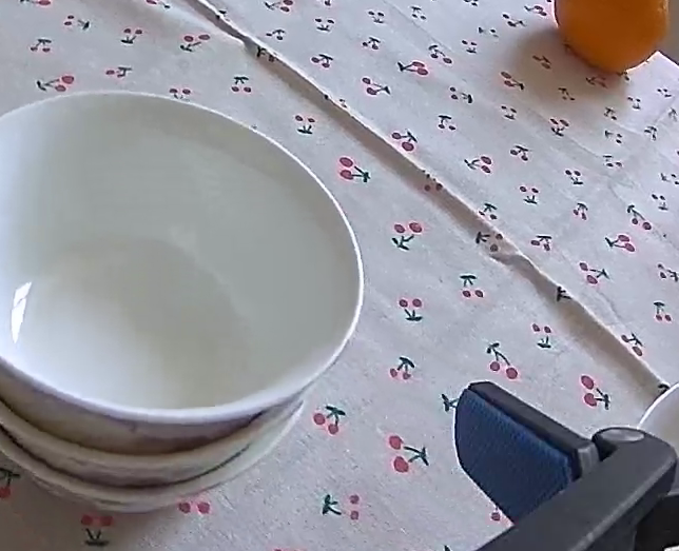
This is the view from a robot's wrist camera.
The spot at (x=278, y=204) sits 23.1 cm from the camera.
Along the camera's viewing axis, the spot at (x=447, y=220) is 36.8 cm out.
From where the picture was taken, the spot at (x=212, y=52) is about 39.6 cm away.
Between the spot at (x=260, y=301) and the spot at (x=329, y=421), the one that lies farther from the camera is the spot at (x=329, y=421).
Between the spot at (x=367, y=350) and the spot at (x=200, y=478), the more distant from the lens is the spot at (x=367, y=350).
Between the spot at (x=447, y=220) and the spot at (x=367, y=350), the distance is 9.0 cm.
